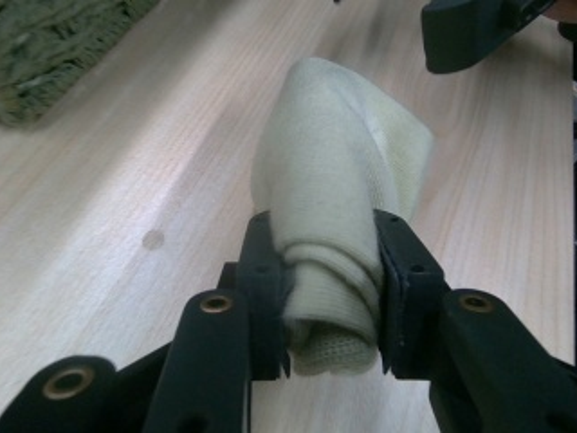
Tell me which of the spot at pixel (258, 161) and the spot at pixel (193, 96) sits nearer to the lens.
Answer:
spot at pixel (258, 161)
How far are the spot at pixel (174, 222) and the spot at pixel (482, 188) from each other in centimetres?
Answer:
13
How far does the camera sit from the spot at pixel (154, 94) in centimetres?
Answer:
14
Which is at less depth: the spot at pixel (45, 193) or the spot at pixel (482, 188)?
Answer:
spot at pixel (45, 193)
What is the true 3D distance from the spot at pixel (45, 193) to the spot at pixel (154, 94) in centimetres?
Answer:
5
